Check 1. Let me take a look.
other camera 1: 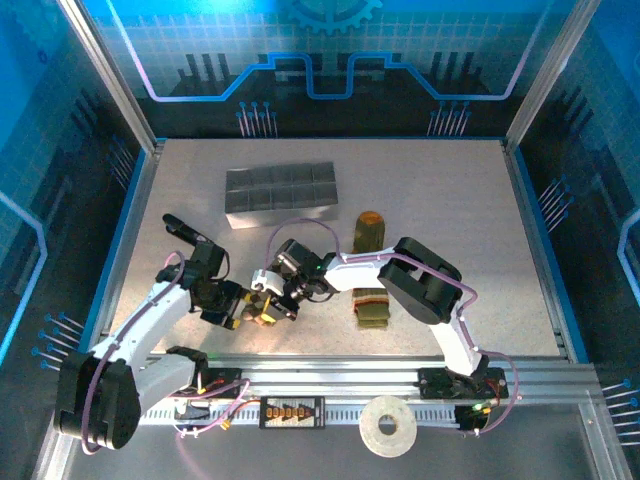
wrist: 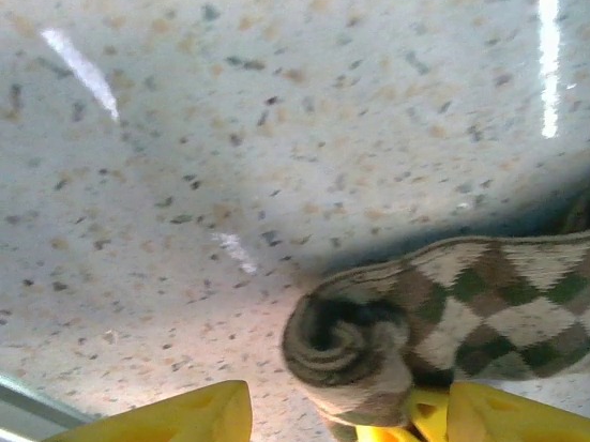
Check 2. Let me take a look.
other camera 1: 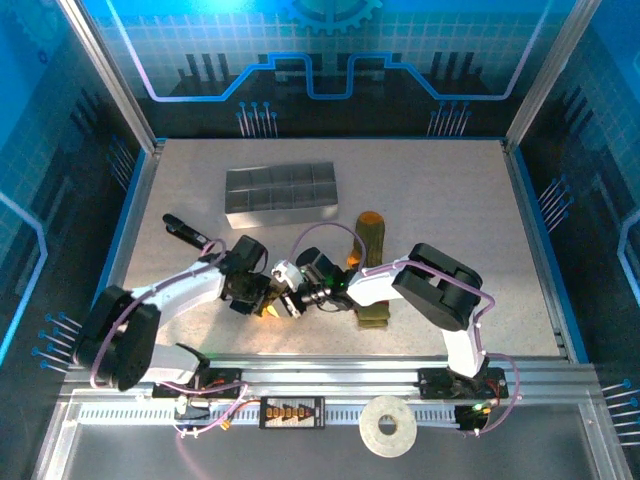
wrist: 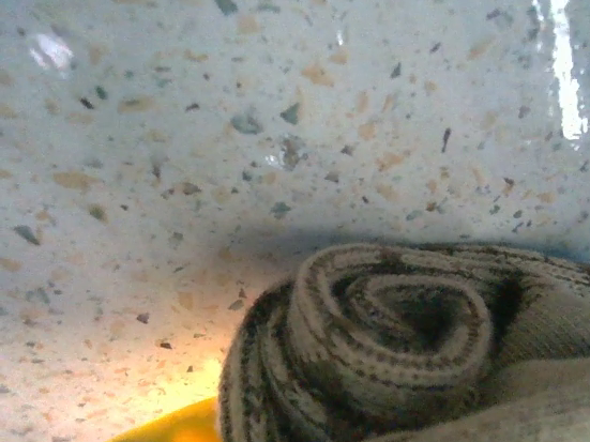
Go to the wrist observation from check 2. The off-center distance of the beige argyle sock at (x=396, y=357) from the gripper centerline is 0.7 centimeters right.
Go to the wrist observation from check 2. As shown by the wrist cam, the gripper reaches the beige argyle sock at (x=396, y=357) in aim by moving up.
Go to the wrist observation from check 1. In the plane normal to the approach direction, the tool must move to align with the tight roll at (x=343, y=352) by 0.1 centimeters left and 0.6 centimeters up.
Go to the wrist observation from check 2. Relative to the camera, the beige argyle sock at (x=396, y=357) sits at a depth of 6.2 centimeters.
